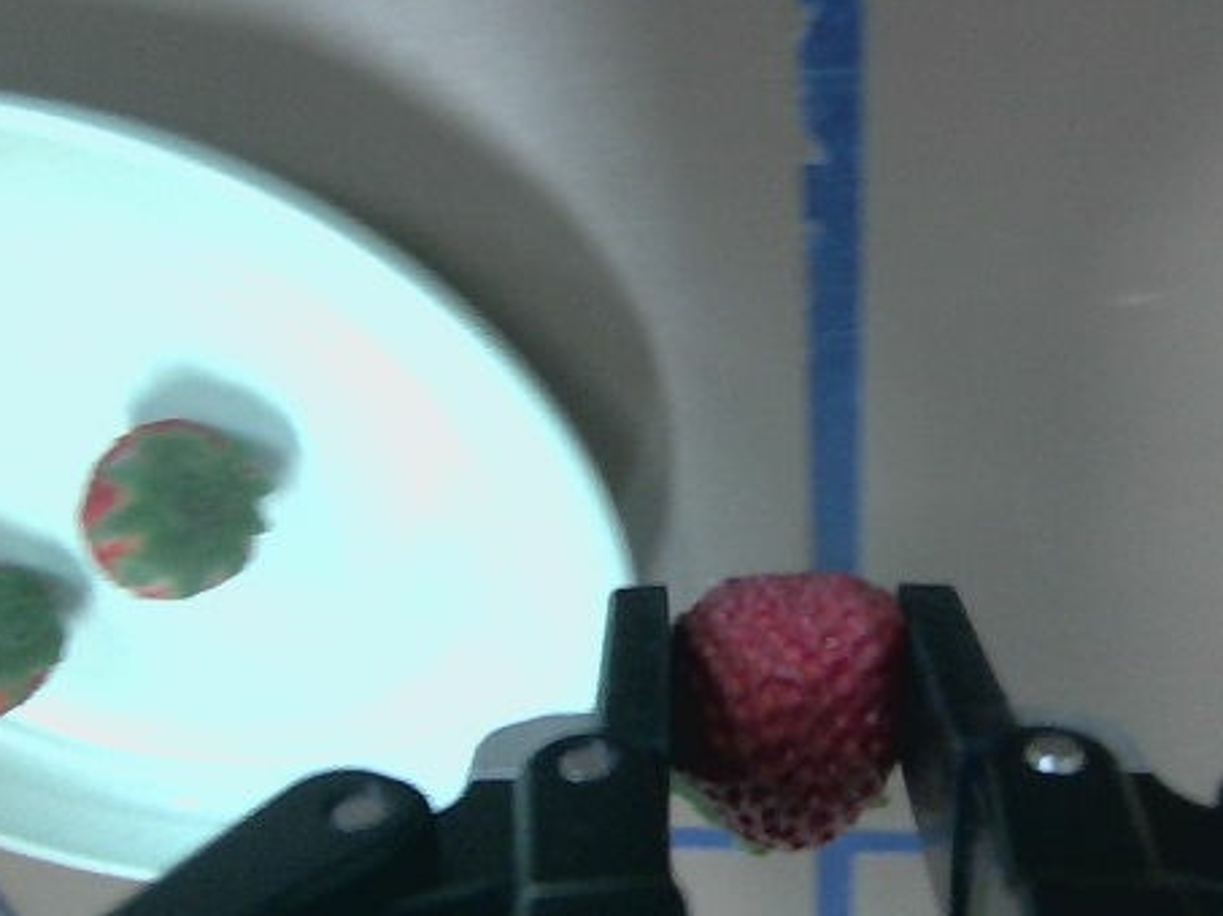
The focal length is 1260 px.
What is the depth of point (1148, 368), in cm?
22.0
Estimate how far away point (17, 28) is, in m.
0.191
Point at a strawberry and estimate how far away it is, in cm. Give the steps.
Pixel: (786, 657)
Edge pixels: (788, 576), (788, 847)
Apparent span = 847 - 576 = 271 px
Physical span ≈ 3.0 cm
Distance from the camera = focal length * physical span / apparent span = 1260 * 3.0 / 271 = 13.9 cm
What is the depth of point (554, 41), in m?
0.188
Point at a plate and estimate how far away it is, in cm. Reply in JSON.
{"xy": [41, 279], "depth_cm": 21.2}
